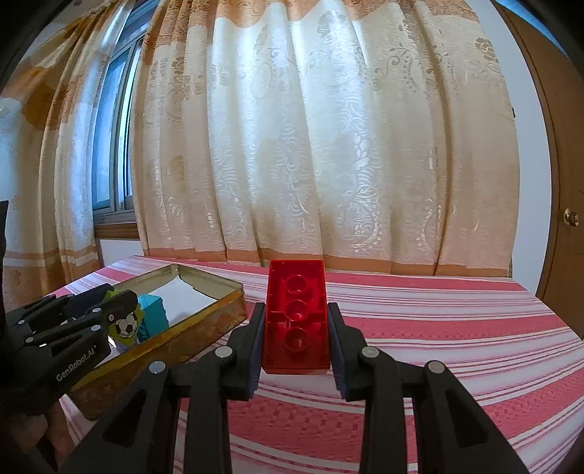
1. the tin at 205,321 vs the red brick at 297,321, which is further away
tin
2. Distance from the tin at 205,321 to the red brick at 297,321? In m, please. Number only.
0.189
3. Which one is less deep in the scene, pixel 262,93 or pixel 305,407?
pixel 305,407
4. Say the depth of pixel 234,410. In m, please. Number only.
0.163
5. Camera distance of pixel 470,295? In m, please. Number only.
0.339
